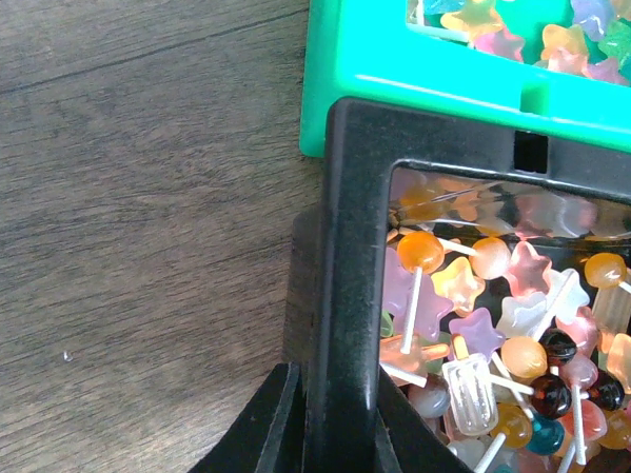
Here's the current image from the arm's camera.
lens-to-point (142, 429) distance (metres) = 0.125
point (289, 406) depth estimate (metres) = 0.072
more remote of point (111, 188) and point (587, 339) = point (587, 339)
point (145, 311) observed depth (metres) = 0.127
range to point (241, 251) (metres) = 0.135
